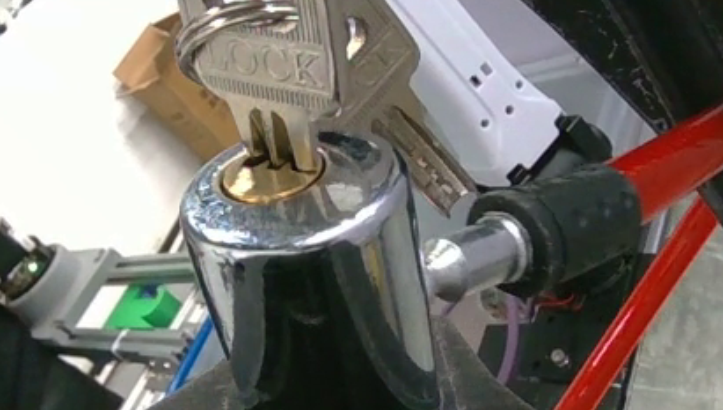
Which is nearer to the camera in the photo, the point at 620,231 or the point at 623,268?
the point at 620,231

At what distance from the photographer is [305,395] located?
92 millimetres

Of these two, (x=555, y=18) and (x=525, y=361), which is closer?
(x=555, y=18)

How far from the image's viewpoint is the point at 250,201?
8.8 centimetres

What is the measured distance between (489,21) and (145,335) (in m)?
0.536

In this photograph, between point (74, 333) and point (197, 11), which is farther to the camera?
point (74, 333)

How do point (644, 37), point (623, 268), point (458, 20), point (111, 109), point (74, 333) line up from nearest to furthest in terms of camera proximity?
point (644, 37)
point (458, 20)
point (623, 268)
point (74, 333)
point (111, 109)

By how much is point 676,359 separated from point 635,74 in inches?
15.57

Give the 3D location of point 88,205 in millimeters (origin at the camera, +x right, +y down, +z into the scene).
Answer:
(-960, 2, 2726)

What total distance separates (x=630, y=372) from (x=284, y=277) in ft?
1.640

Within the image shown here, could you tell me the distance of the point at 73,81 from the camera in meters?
2.777

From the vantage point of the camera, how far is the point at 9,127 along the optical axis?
8.468 feet

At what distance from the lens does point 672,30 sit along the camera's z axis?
0.167 m

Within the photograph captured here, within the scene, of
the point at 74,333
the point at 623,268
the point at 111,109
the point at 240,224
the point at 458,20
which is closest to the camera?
the point at 240,224

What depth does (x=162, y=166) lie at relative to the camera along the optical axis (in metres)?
2.978

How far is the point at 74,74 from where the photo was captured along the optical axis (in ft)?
9.159

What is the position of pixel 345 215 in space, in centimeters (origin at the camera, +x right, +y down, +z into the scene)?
(-0.2, 0.1, 8.4)

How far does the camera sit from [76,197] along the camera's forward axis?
2.701 metres

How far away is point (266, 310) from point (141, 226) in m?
2.899

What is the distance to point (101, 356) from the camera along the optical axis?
3.198 ft

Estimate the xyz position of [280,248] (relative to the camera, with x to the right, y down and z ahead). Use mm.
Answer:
(-9, 5, 82)

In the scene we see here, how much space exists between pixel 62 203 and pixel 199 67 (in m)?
2.756
